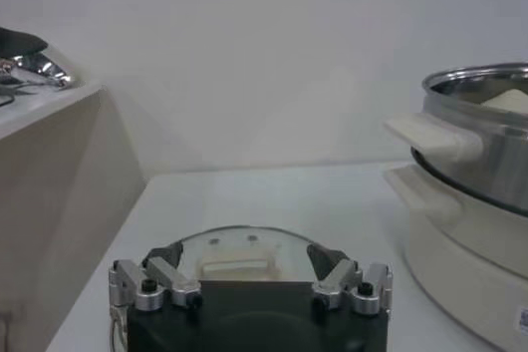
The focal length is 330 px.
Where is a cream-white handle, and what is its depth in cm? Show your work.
Position in the image: (443, 141)
Edge pixels: (388, 120), (478, 155)
Apparent span = sqrt((478 - 388)**2 + (155 - 120)**2) = 97 px
Actual span ~ 8.2 cm
Depth = focal length * actual span / apparent span = 330 * 8.2 / 97 = 27.9 cm
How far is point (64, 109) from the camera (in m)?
0.67
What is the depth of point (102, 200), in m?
0.76
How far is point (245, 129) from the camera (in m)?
0.67
